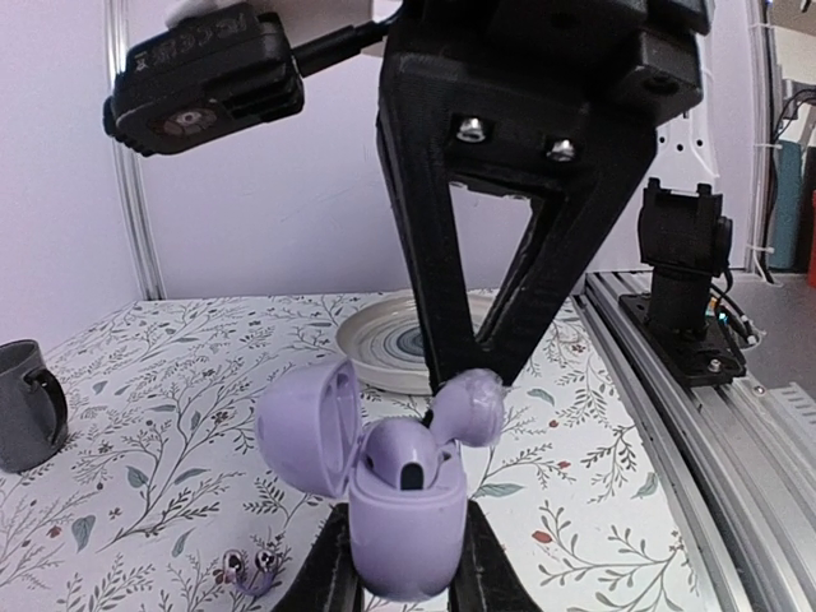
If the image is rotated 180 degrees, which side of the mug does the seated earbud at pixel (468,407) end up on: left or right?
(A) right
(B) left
B
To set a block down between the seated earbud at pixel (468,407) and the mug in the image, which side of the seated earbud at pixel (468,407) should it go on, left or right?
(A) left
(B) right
A
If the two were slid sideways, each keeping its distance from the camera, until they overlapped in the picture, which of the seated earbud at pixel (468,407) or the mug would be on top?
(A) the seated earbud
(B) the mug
A
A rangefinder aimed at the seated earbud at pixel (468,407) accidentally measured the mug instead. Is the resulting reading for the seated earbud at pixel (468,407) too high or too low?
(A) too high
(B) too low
A
